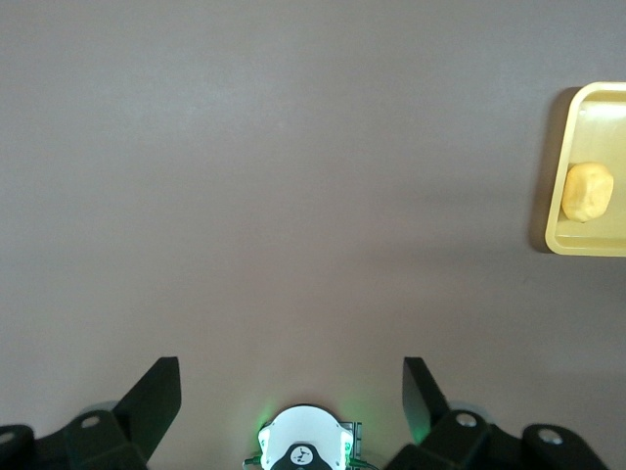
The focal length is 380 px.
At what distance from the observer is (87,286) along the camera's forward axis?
2.264 feet

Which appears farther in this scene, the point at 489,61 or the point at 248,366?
the point at 248,366

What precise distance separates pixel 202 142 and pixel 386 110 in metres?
0.30

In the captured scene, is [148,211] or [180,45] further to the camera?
[148,211]

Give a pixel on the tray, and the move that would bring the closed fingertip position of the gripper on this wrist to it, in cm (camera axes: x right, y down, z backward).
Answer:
(598, 238), offset (48.2, -6.3, -46.3)

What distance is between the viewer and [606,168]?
601 mm

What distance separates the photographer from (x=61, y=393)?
0.76 m

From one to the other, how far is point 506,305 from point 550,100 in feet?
1.12

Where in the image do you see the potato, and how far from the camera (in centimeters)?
(588, 191), 56.8 centimeters

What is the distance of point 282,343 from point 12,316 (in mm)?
516

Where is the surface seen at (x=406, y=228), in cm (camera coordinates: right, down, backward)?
(15.1, -1.8, -63.4)

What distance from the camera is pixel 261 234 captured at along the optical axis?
64.8 cm

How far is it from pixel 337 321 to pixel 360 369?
0.350 feet

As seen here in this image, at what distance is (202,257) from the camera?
26.15 inches

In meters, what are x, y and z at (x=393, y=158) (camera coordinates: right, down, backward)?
(0.124, -0.129, -0.605)

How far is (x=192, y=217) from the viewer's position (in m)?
0.65

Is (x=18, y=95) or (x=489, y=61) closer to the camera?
(x=489, y=61)

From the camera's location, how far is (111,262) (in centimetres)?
67.6

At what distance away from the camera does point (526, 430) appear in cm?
10.0
